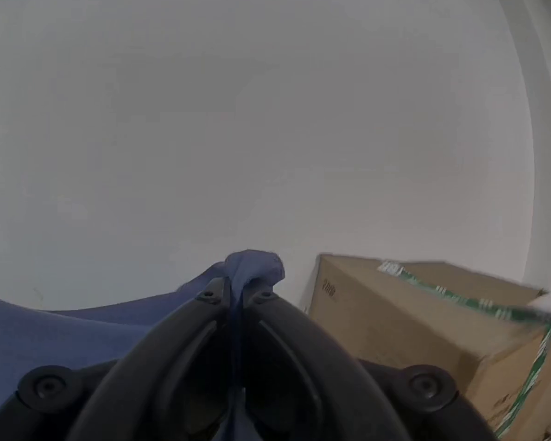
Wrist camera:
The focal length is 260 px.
I'd like to know which is nearer the camera: the spot at pixel 357,309 or the spot at pixel 302,52. Answer: The spot at pixel 357,309
Can you tell how far the spot at pixel 61,303 is from the camera? Answer: 69.2 cm
Does the spot at pixel 186,54 lie beyond 30 cm of the camera? Answer: Yes
Distance, the spot at pixel 274,233 to the spot at pixel 61,303? Answer: 77.8 cm
